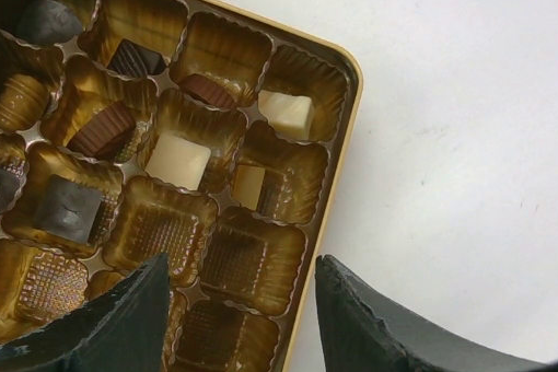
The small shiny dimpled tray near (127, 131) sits 11.3cm from the gripper's fingertips.
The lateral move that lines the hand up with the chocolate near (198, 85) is 2.2cm to the left.
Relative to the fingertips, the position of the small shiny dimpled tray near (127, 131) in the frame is higher.
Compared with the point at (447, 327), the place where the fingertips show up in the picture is higher.
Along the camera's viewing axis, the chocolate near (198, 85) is 23.8cm out.
